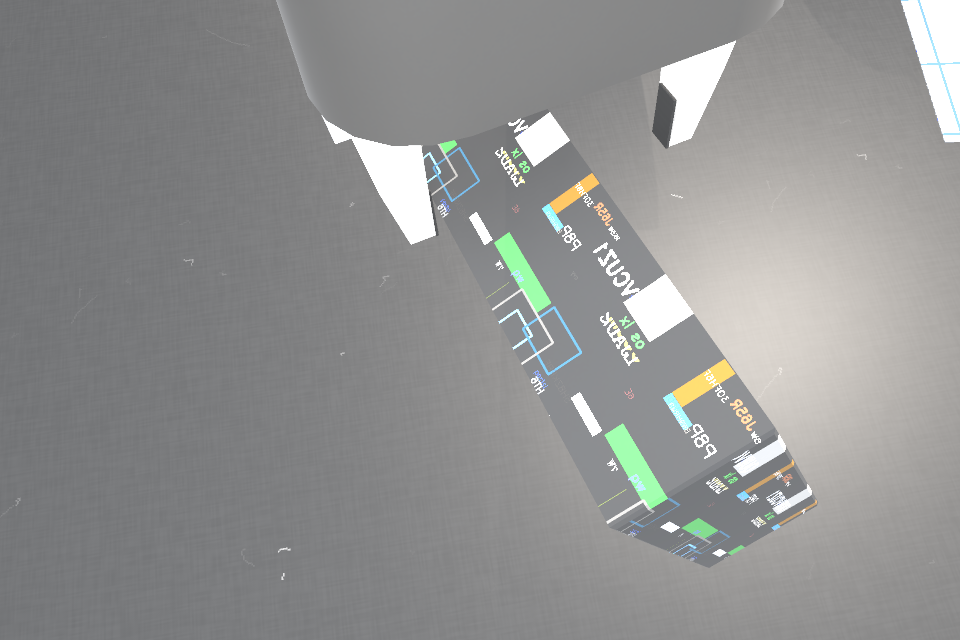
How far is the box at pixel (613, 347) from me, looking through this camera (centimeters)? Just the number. 16.4
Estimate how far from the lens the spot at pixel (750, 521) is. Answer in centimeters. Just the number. 19.8
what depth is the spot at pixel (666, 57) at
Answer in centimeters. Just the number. 16.2
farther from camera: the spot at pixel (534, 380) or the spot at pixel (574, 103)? spot at pixel (574, 103)
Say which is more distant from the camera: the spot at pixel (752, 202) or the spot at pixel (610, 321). spot at pixel (752, 202)
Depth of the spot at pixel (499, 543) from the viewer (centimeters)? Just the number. 36.8
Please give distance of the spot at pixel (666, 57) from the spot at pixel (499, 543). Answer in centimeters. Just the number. 26.1
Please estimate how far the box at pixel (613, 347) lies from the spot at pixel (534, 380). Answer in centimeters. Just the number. 1.9
